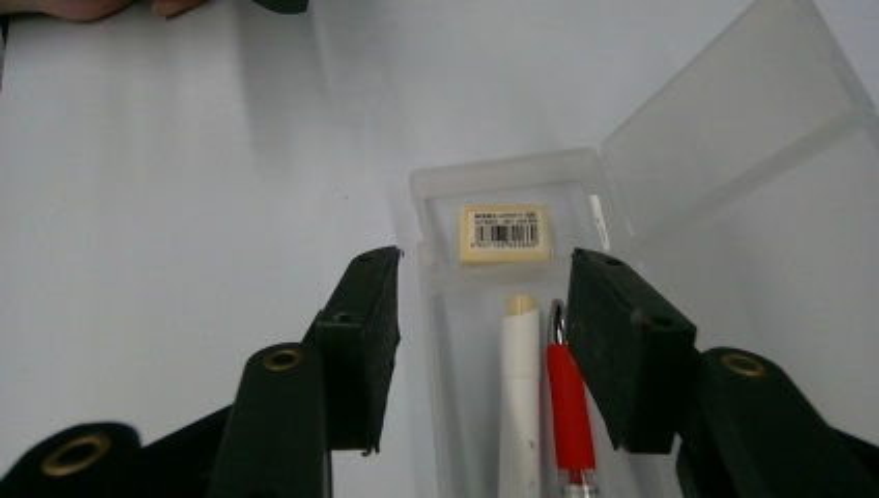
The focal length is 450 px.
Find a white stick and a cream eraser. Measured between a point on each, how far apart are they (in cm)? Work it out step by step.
White stick: at (523, 382), depth ≈ 14.9 cm
Cream eraser: at (504, 231), depth ≈ 16.4 cm
Gap in the image plane ≈ 5.1 cm
Depth gap = 16.4 − 14.9 = 1.5 cm
Distance = √(gap in the image plane² + depth gap²) = √(5.1² + 1.5²) = 5.3 cm
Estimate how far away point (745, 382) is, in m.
0.061
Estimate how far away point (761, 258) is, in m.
0.112
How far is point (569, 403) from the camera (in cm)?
14.4
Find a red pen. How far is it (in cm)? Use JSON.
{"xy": [571, 409], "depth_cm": 14.3}
